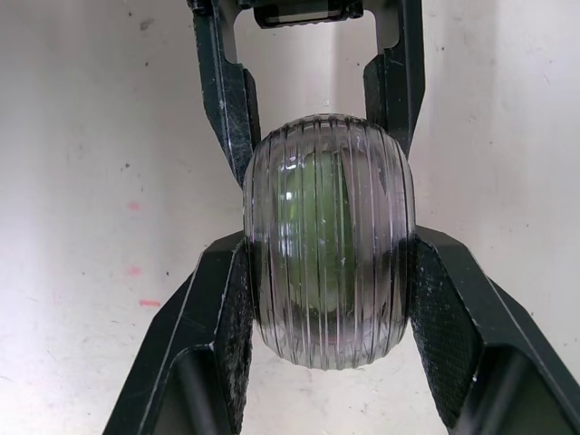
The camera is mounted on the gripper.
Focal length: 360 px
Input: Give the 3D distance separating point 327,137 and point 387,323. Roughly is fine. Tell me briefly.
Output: Looks like 0.05 meters.
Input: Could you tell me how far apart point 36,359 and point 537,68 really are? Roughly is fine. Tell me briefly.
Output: About 0.33 meters, straight-line.
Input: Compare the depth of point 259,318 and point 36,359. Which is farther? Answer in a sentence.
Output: Point 36,359 is more distant.
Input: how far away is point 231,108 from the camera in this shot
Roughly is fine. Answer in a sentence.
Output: Its depth is about 0.10 meters.
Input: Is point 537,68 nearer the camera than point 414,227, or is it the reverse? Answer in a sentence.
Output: I'd say point 414,227.
